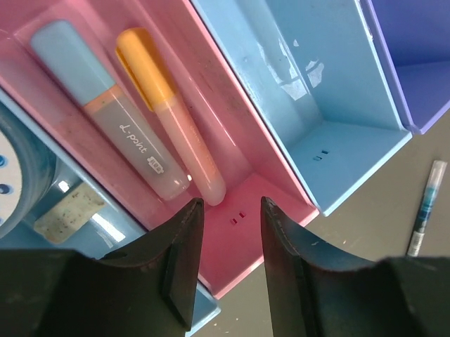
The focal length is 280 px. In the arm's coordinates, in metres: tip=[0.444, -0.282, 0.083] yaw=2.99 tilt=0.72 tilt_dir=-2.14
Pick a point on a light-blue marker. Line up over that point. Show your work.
Light-blue marker: pixel (112, 112)
Going straight down, the gripper lands at: (212, 185)
Offset right in the image ≈ -0.057 m
Offset up in the image ≈ 0.049 m
Image right, in the arm's axes = (cos(yaw), sin(yaw)) = (cos(2.99), sin(2.99)) = (-0.989, 0.151)
Image up, in the arm's axes = (-sin(yaw), cos(yaw)) = (-0.151, -0.989)
Move = offset right × image right + offset up × image up = -0.057 × (-0.989, 0.151) + 0.049 × (-0.151, -0.989) = (0.049, -0.057) m
New position = tip + move = (0.444, -0.282) + (0.049, -0.057) = (0.493, -0.339) m
Length of the move = √(0.049² + (-0.057)²) = 0.075 m
Lined up before the move (within 0.02 m)? 0.075 ≥ 0.02, so no
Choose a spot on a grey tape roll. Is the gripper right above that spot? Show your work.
Grey tape roll: pixel (17, 168)
Going straight down, the gripper lands at: (212, 185)
Offset right in the image ≈ -0.087 m
Offset up in the image ≈ 0.031 m
Image right, in the arm's axes = (cos(yaw), sin(yaw)) = (cos(2.99), sin(2.99)) = (-0.989, 0.151)
Image up, in the arm's axes = (-sin(yaw), cos(yaw)) = (-0.151, -0.989)
Move = offset right × image right + offset up × image up = -0.087 × (-0.989, 0.151) + 0.031 × (-0.151, -0.989) = (0.081, -0.044) m
New position = tip + move = (0.444, -0.282) + (0.081, -0.044) = (0.525, -0.326) m
Length of the move = √(0.081² + (-0.044)²) = 0.092 m
Lined up (within 0.02 m)? 0.092 ≥ 0.02, so no
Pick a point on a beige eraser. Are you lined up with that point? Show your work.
Beige eraser: pixel (66, 214)
Going straight down, the gripper lands at: (212, 185)
Offset right in the image ≈ -0.089 m
Offset up in the image ≈ -0.011 m
Image right, in the arm's axes = (cos(yaw), sin(yaw)) = (cos(2.99), sin(2.99)) = (-0.989, 0.151)
Image up, in the arm's axes = (-sin(yaw), cos(yaw)) = (-0.151, -0.989)
Move = offset right × image right + offset up × image up = -0.089 × (-0.989, 0.151) + (-0.011) × (-0.151, -0.989) = (0.090, -0.003) m
New position = tip + move = (0.444, -0.282) + (0.090, -0.003) = (0.534, -0.285) m
Length of the move = √(0.090² + (-0.003)²) = 0.090 m
Lined up (within 0.02 m)? 0.090 ≥ 0.02, so no
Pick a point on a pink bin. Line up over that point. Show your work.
Pink bin: pixel (246, 204)
Going straight down, the gripper lands at: (212, 185)
Offset right in the image ≈ 0.022 m
Offset up in the image ≈ -0.013 m
Image right, in the arm's axes = (cos(yaw), sin(yaw)) = (cos(2.99), sin(2.99)) = (-0.989, 0.151)
Image up, in the arm's axes = (-sin(yaw), cos(yaw)) = (-0.151, -0.989)
Move = offset right × image right + offset up × image up = 0.022 × (-0.989, 0.151) + (-0.013) × (-0.151, -0.989) = (-0.020, 0.016) m
New position = tip + move = (0.444, -0.282) + (-0.020, 0.016) = (0.424, -0.266) m
Length of the move = √((-0.020)² + 0.016²) = 0.026 m
Lined up before the move (within 0.02 m)? 0.026 ≥ 0.02, so no
